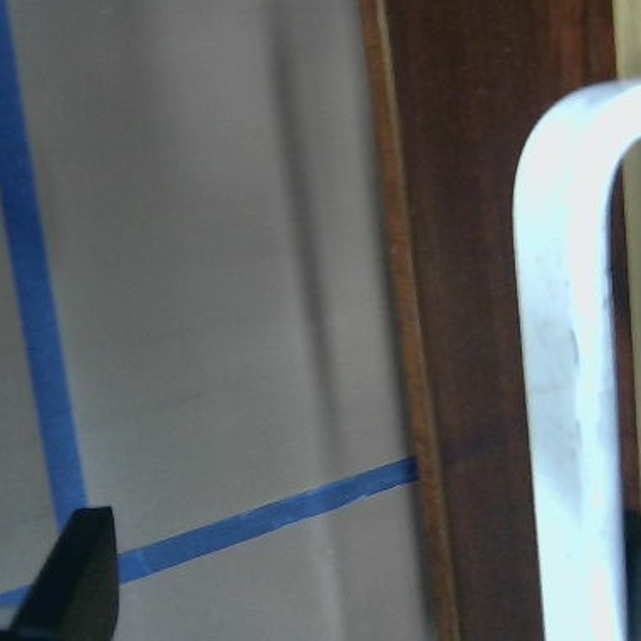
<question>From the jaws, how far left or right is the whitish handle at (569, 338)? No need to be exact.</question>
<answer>3 centimeters to the right</answer>
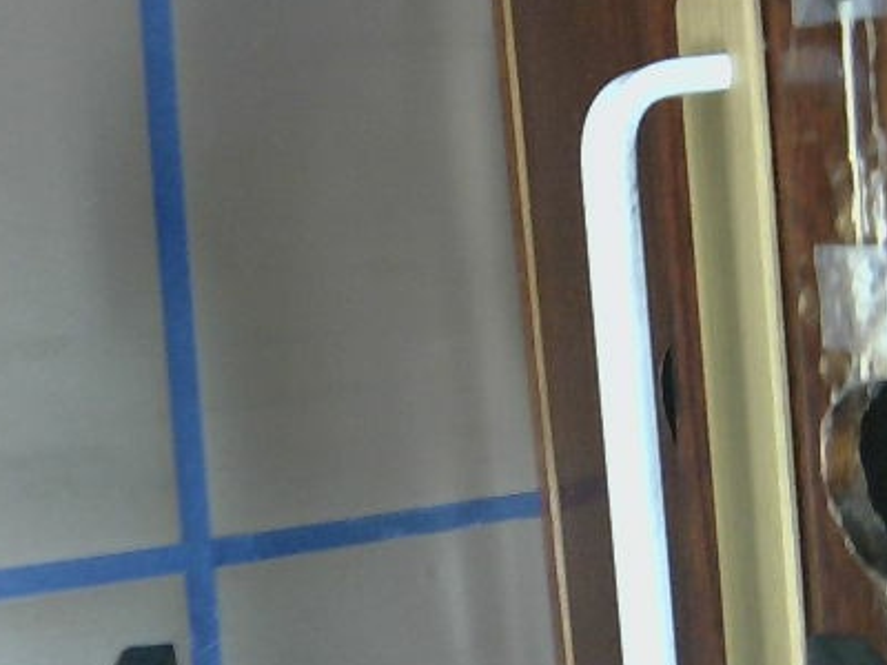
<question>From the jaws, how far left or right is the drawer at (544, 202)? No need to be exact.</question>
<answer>3 centimeters to the right</answer>
